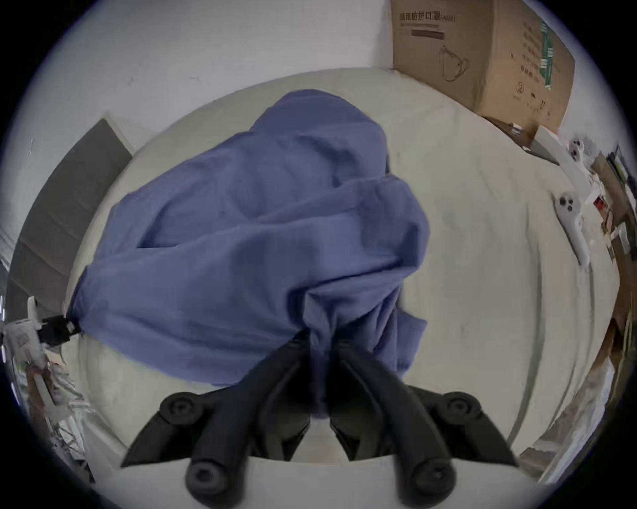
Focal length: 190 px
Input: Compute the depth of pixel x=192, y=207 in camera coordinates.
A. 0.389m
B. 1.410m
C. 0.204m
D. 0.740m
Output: C
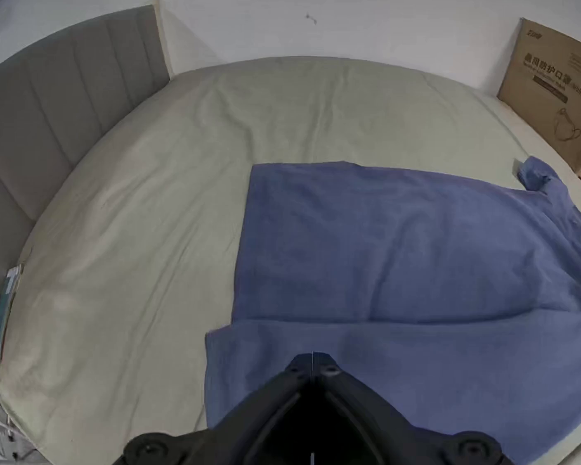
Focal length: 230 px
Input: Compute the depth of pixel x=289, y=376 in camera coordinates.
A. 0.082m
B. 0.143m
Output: A
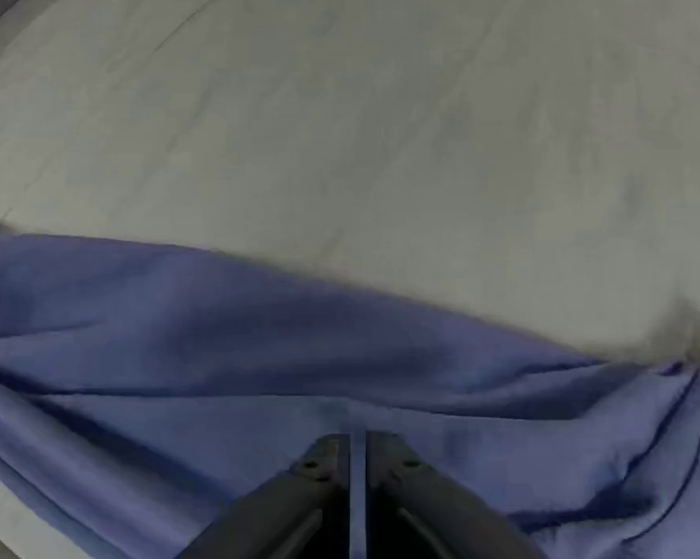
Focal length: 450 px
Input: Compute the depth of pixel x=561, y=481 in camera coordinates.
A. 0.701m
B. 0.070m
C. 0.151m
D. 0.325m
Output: C
